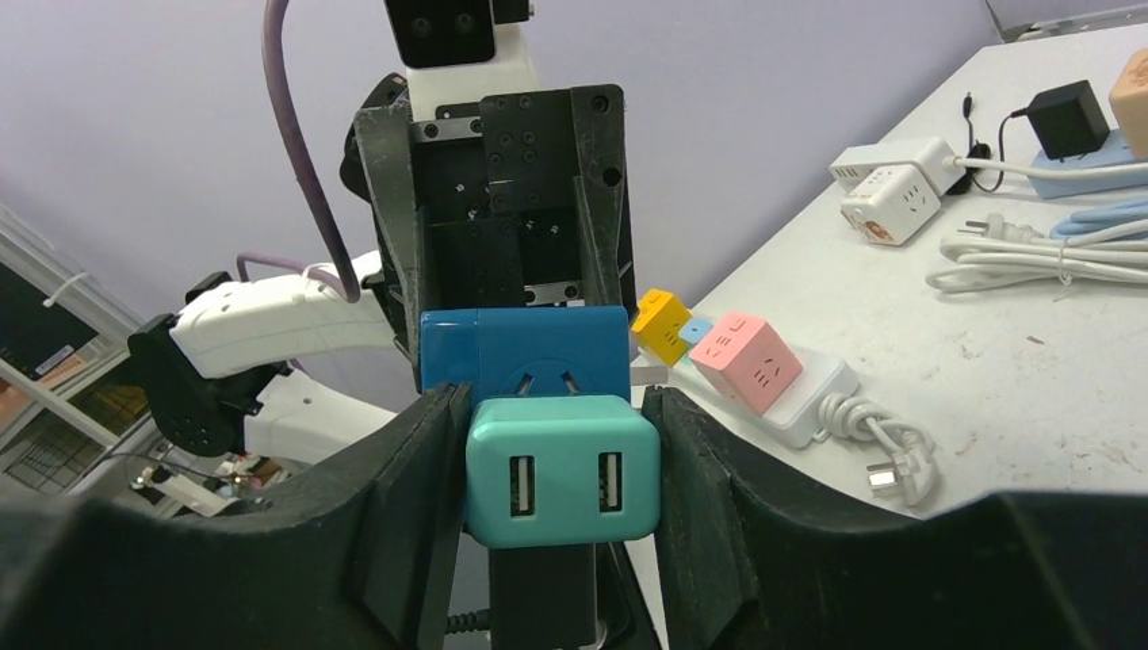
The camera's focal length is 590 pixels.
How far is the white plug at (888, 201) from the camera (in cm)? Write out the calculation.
Actual span: about 7.0 cm
Edge pixels: (866, 177), (916, 231)
Apparent span = sqrt((916 - 866)^2 + (231 - 177)^2) = 74 px
Depth = focal length * actual span / apparent span = 590 * 7.0 / 74 = 55.8 cm
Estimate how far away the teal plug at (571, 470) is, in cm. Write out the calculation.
Actual span: about 3.6 cm
Edge pixels: (468, 473), (660, 468)
Apparent span = sqrt((660 - 468)^2 + (473 - 468)^2) = 192 px
Depth = focal length * actual span / apparent span = 590 * 3.6 / 192 = 11.1 cm
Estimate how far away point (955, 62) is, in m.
0.757
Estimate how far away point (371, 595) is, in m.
0.072
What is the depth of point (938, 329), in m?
0.470
